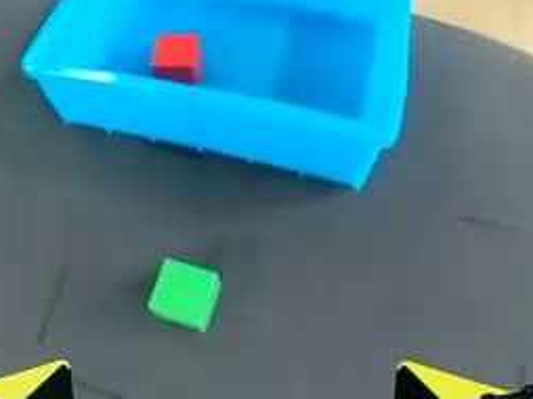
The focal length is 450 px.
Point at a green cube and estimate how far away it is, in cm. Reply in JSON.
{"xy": [185, 288], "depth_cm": 23.2}
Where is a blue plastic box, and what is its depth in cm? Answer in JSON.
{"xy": [303, 15], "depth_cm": 33.4}
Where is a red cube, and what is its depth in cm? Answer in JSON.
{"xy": [177, 57], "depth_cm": 28.5}
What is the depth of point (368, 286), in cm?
25.9
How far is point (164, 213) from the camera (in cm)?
27.9
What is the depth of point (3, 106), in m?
0.313
